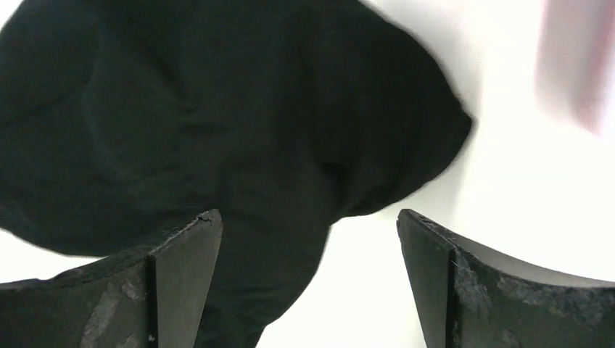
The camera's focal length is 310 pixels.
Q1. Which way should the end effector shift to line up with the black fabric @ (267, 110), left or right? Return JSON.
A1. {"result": "left"}

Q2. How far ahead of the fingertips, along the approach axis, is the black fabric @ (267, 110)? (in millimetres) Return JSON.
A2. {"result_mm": 140}

